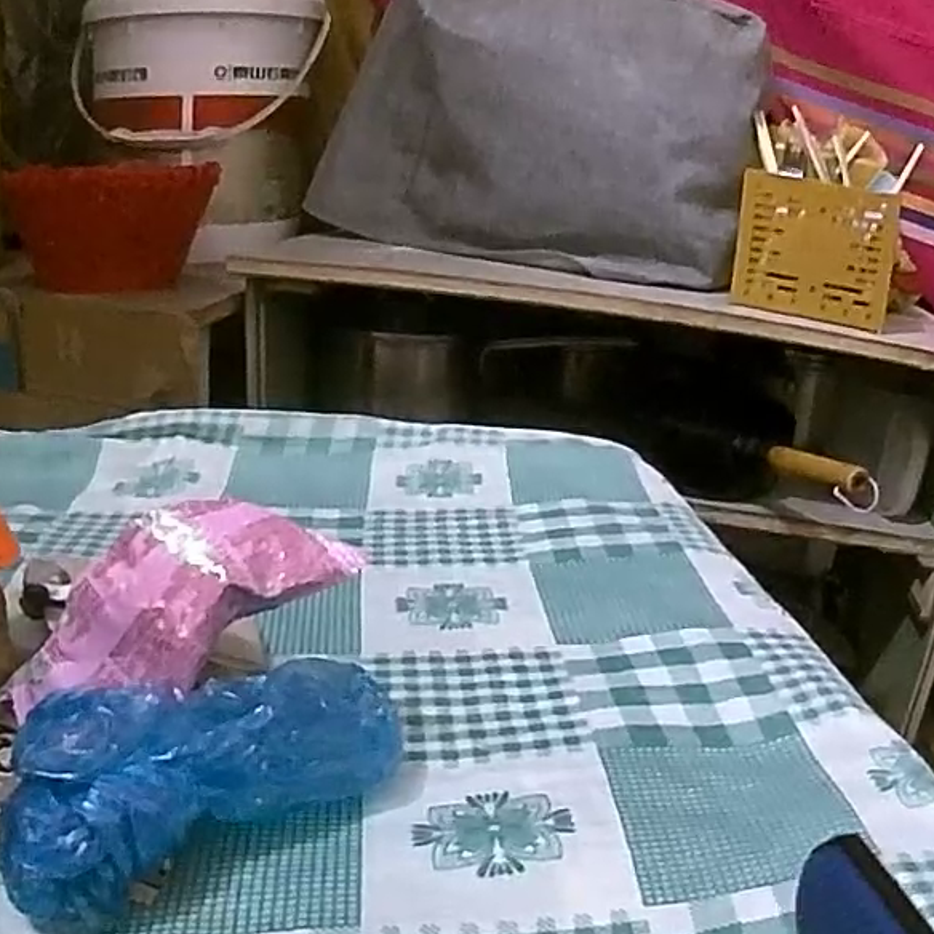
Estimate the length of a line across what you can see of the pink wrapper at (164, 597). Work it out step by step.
Physical size ≈ 4.7 cm
Edge pixels: (121, 534), (207, 660)
Size in the image = √((207 − 121)² + (660 − 534)²) = 153 px
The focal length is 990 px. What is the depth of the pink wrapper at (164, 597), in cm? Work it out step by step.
Depth = focal length × physical size / size in the image = 990 × 4.7 / 153 = 30.4 cm
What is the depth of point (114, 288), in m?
0.931
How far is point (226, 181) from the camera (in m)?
1.079
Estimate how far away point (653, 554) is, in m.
0.474
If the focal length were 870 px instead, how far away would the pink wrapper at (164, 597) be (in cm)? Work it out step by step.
Depth = focal length × physical size / size in the image = 870 × 4.7 / 153 = 26.7 cm
